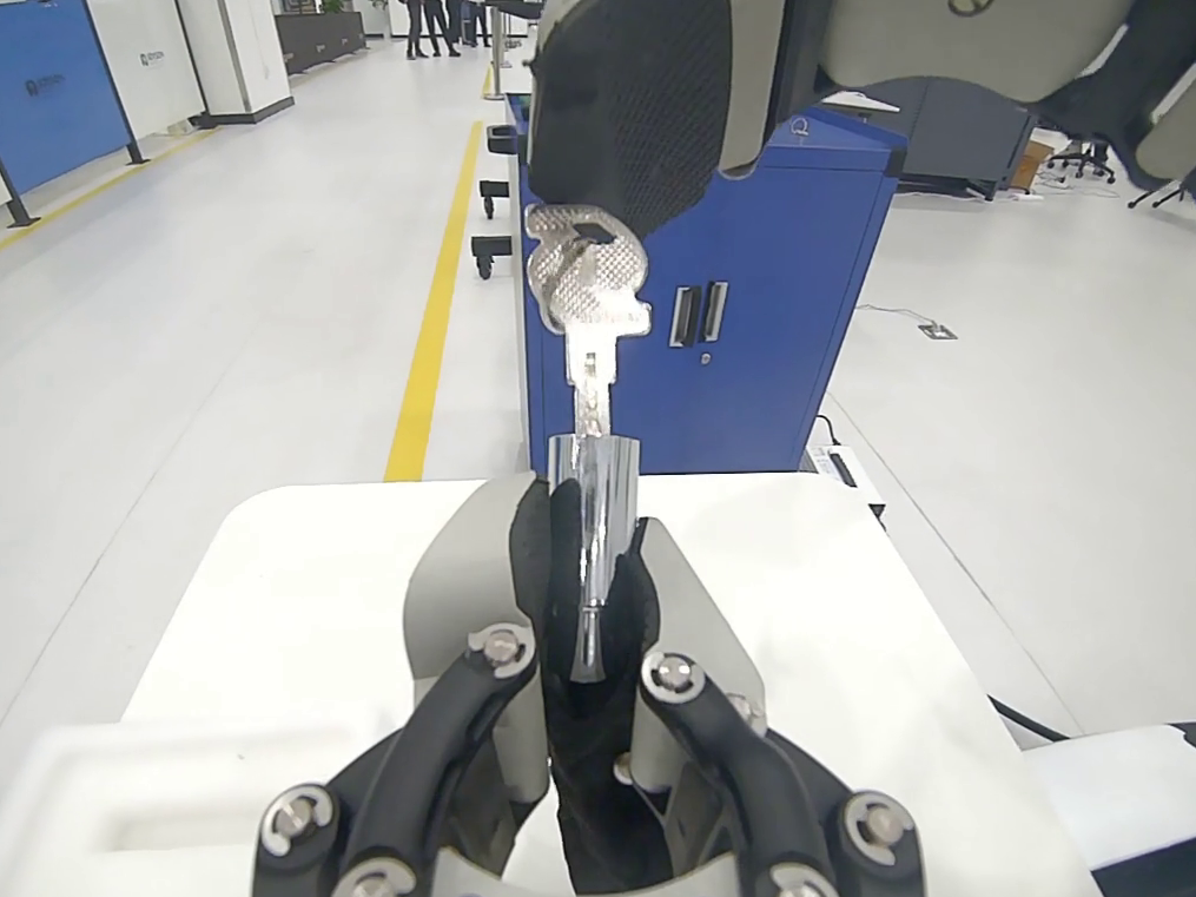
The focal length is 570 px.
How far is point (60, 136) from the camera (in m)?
3.069
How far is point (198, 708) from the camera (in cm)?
37.1
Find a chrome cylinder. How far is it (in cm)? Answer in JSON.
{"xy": [603, 462], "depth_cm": 11.8}
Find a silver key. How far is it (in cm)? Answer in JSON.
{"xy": [588, 268], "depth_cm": 12.7}
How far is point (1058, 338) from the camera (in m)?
2.283
